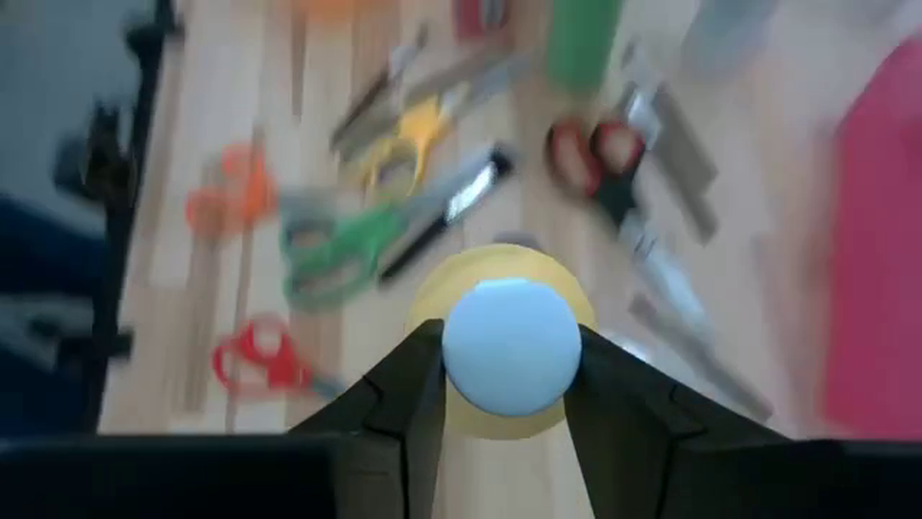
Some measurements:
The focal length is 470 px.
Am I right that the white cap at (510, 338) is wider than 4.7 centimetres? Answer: No.
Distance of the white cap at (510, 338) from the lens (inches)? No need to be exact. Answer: 4
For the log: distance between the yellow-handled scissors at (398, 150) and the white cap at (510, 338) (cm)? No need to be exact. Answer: 31
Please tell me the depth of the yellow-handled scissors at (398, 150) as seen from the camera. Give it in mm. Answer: 381
